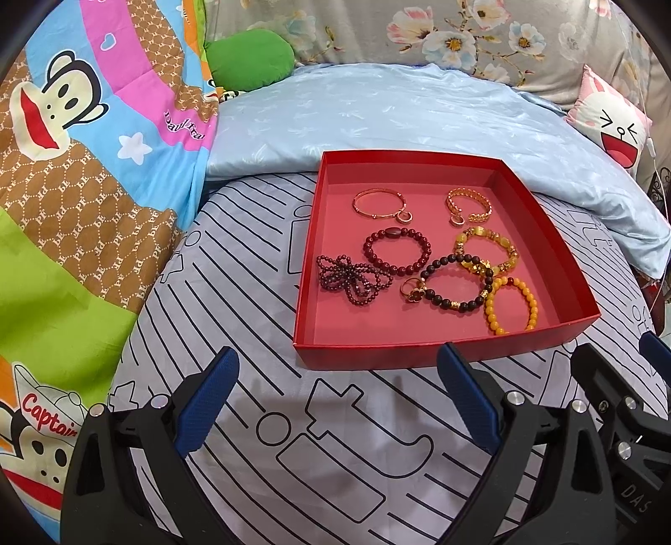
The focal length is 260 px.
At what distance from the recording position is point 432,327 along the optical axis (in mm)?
192

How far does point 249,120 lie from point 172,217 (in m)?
0.27

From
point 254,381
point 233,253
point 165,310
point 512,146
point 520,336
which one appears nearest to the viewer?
point 520,336

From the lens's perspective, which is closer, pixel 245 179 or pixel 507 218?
pixel 507 218

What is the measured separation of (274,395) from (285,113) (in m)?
0.49

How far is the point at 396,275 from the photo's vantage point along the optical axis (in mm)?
226

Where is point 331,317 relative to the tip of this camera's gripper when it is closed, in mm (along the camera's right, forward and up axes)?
(-3, 75, -1)

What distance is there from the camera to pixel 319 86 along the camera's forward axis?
58.5cm

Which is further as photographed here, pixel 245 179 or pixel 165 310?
pixel 245 179

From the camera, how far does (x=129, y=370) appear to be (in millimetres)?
177

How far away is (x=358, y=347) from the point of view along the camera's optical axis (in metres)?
0.14

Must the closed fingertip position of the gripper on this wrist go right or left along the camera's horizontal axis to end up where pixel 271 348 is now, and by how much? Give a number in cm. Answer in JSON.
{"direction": "left", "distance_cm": 5.1}

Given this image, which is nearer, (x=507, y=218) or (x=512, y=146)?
(x=507, y=218)

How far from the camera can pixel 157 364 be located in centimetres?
18.3

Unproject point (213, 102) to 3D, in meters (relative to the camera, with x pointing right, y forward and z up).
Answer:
(-0.286, 0.457, 0.397)

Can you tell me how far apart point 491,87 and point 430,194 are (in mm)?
811

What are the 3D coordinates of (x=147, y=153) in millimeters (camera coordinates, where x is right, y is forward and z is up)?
(-293, 290, 186)

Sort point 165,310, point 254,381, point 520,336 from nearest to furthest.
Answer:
point 520,336 < point 254,381 < point 165,310

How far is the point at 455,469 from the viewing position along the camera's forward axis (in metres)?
0.12

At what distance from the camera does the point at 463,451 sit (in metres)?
0.13

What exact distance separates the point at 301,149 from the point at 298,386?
0.29 metres

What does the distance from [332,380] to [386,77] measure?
0.87 metres

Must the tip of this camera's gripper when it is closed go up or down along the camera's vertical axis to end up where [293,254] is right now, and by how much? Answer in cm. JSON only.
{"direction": "up", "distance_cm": 5.3}

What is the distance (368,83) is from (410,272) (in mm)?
650

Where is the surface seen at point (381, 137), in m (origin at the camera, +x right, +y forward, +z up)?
(0.066, 0.335, 0.197)

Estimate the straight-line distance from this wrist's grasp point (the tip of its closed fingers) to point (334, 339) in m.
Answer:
0.07

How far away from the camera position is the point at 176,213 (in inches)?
11.78
